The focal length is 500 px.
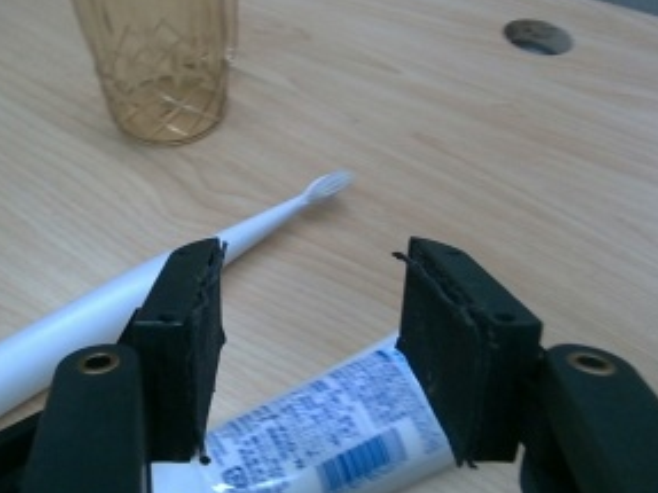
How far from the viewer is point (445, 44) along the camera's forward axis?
1.218 ft

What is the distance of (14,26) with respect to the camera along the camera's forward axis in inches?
13.48

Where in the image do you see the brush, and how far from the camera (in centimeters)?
(97, 315), 19.4 centimeters

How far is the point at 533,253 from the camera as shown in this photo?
259 millimetres

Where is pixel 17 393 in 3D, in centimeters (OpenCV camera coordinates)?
(-12.0, 5.7, 17.8)

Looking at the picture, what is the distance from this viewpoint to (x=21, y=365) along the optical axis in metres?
0.18

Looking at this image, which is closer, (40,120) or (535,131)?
(40,120)

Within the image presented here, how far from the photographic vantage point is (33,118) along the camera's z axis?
0.934 feet

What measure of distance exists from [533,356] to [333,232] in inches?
7.19

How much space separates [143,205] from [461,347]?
212mm

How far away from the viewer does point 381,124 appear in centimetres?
30.9

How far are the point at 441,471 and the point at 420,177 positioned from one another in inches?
6.07

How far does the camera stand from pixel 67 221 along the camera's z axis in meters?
0.24

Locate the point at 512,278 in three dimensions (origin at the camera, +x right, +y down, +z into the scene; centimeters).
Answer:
(8.6, 1.5, 24.8)

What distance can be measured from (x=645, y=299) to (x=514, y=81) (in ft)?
0.56

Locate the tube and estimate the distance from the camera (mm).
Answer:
[326, 441], 161 mm

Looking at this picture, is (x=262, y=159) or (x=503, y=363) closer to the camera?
(x=503, y=363)

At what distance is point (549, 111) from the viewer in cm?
33.3

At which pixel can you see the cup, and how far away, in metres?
(157,49), 0.237 metres

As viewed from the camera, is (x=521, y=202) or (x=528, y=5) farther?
(x=528, y=5)
